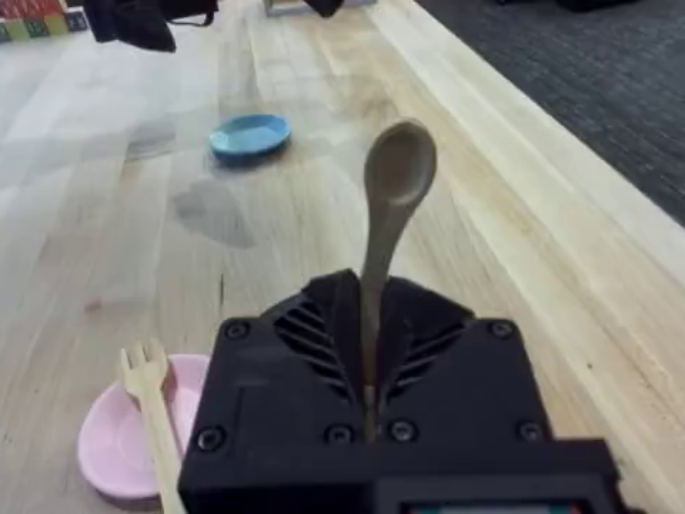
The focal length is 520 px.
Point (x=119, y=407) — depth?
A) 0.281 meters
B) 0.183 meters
A) 0.281 meters
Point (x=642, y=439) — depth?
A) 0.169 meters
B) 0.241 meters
B) 0.241 meters
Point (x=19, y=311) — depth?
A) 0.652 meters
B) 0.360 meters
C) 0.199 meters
B) 0.360 meters
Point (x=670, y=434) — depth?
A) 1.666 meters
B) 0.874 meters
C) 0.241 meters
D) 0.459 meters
C) 0.241 meters
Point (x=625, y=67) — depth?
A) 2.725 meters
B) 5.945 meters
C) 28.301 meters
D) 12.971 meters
A) 2.725 meters
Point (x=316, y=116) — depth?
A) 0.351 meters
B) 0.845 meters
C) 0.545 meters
C) 0.545 meters
